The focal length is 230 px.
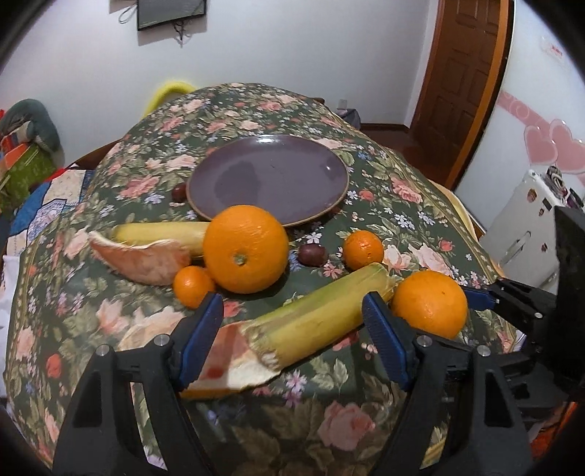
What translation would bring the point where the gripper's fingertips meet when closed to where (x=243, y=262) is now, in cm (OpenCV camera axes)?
(-3.3, -1.7, 1.8)

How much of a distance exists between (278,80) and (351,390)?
1.634 m

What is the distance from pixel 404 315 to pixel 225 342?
0.121 meters

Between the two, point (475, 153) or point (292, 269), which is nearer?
point (292, 269)

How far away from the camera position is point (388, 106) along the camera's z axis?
5.775ft

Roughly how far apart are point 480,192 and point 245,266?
1.416 meters

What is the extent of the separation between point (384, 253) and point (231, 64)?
4.793 ft

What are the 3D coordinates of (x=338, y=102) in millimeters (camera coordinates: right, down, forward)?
(365, -1082, 1572)

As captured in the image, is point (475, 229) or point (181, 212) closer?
point (181, 212)

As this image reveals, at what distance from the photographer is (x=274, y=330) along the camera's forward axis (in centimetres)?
11.3

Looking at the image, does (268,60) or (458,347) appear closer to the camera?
(458,347)

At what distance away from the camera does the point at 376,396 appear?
113 millimetres

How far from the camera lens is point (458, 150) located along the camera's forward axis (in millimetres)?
1463

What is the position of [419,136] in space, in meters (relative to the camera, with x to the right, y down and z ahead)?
(1.264, -1.001, 1.843)

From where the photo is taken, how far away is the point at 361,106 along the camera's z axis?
5.460ft

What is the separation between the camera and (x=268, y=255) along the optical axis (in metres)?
0.153

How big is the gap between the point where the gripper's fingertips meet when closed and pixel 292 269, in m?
0.059

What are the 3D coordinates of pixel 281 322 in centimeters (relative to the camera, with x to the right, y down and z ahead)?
(-0.7, 4.7, 11.7)

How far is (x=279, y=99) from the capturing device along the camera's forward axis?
1.736 ft

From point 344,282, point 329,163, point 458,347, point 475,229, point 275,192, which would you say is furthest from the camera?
point 475,229

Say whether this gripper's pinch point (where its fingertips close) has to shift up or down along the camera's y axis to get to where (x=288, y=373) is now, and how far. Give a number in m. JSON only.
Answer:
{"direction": "down", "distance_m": 0.054}

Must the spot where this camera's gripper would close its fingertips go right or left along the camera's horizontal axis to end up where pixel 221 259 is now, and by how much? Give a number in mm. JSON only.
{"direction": "left", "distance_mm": 49}

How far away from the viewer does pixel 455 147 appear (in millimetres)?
1486

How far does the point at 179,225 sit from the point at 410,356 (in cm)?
19.1

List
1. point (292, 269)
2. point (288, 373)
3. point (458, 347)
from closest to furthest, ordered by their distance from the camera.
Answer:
point (458, 347) → point (288, 373) → point (292, 269)

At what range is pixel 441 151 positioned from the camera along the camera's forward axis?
1.650 m

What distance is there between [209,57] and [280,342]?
149.9 centimetres
